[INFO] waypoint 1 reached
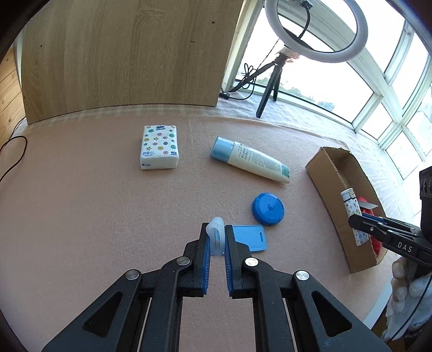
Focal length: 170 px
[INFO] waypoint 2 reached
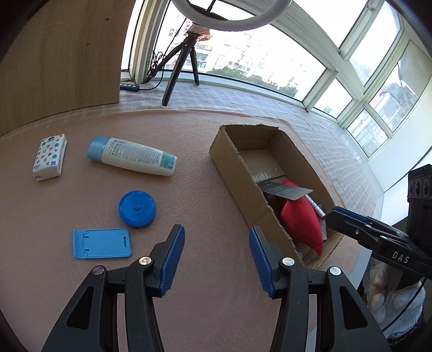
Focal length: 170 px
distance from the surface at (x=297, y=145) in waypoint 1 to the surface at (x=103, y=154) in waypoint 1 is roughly four hundred nineteen millimetres
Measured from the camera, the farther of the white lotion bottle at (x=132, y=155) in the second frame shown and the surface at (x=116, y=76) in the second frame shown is the surface at (x=116, y=76) in the second frame shown.
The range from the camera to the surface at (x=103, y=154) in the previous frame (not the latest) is two hundred twenty-two millimetres.
